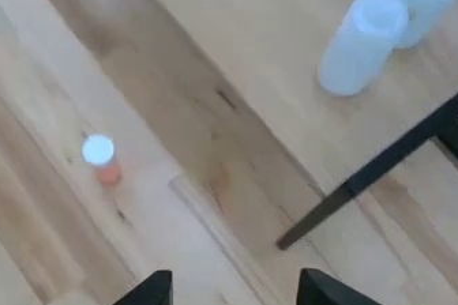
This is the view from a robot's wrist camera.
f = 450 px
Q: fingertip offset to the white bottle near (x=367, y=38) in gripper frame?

right: 8.2 cm, up: 6.0 cm, forward: 15.9 cm

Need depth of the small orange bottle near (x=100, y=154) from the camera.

36.3 cm

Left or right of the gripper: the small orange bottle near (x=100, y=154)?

left

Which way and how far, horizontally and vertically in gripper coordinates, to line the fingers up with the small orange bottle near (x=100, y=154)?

left: 8.7 cm, down: 2.7 cm

